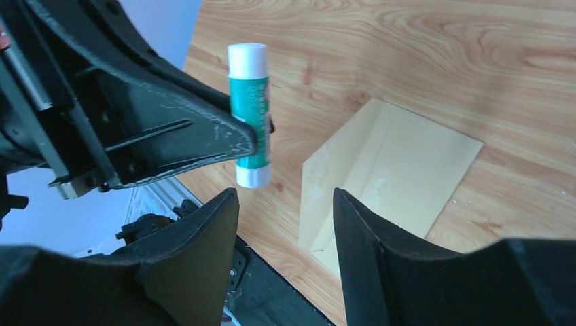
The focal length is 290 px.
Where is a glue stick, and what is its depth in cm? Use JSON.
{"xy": [249, 101], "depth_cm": 13.9}
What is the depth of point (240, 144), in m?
0.145
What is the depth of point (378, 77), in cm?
35.3
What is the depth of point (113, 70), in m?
0.137
